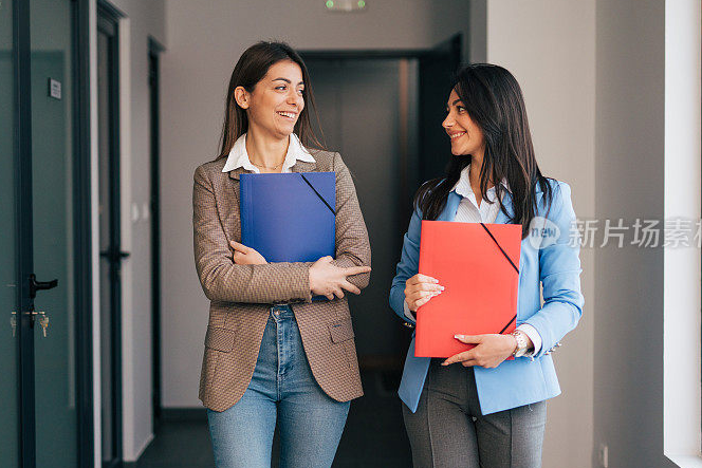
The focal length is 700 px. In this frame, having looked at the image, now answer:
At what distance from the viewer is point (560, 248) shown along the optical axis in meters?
1.60

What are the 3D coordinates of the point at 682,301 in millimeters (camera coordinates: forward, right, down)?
(2236, 1053, 215)

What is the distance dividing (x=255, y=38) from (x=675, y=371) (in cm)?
321

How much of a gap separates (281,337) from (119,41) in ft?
8.21

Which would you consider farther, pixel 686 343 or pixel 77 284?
pixel 77 284

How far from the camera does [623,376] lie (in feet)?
8.55

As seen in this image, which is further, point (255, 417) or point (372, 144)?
point (372, 144)

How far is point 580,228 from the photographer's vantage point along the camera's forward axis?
2.88m

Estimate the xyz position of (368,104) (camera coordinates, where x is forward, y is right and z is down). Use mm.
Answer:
(5289, 132, -985)

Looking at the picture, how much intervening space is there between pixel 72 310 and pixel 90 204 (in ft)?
1.43

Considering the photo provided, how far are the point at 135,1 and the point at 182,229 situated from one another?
4.68 ft

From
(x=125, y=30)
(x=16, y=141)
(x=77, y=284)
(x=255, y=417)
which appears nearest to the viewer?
(x=255, y=417)

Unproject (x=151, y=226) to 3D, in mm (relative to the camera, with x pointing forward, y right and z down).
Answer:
(4263, -1223, -45)

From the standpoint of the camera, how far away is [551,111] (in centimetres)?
284

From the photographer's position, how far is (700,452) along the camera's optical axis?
223cm

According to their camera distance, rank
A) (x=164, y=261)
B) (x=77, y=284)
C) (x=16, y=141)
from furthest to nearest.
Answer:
(x=164, y=261) → (x=77, y=284) → (x=16, y=141)

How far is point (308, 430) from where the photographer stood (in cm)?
164

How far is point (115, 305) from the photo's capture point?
3466 millimetres

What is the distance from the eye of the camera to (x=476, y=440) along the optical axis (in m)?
1.62

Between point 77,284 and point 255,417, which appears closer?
point 255,417

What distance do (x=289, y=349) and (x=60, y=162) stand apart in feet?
4.90

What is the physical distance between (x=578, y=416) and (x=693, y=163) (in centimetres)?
119

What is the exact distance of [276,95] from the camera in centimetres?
168
